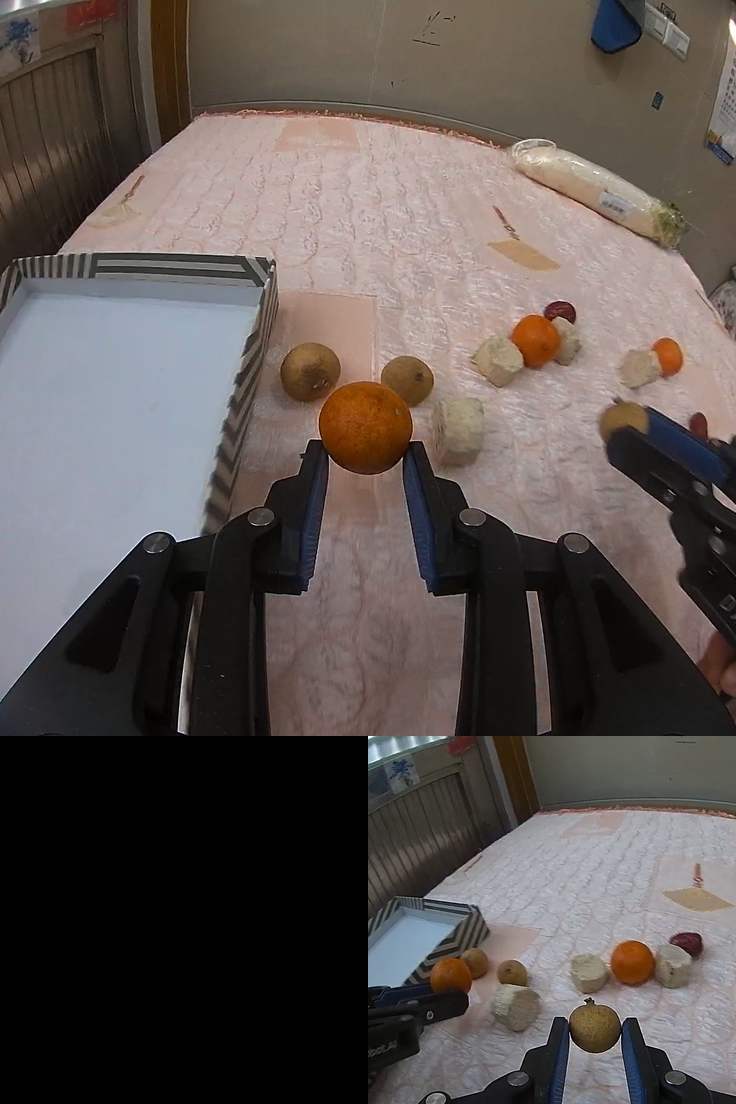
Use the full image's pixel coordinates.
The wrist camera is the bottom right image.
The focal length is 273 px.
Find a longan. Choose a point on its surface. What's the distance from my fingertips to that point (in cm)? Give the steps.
Where the fingertips would meet: at (591, 1032), depth ≈ 12.9 cm
Longan: at (595, 1028), depth ≈ 11.5 cm
Forward = object depth - fingertip depth = 11.5 - 12.9 = -1.4 cm
Right of the fingertips ≈ 0.2 cm
Down from the fingertips ≈ -0.6 cm
Distance = sqrt(forward^2 + right^2 + down^2) = sqrt((-1.4)^2 + 0.2^2 + (-0.6)^2) = 1.5 cm
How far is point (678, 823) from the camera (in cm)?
43.5
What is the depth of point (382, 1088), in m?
0.162
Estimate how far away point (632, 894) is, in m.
0.291
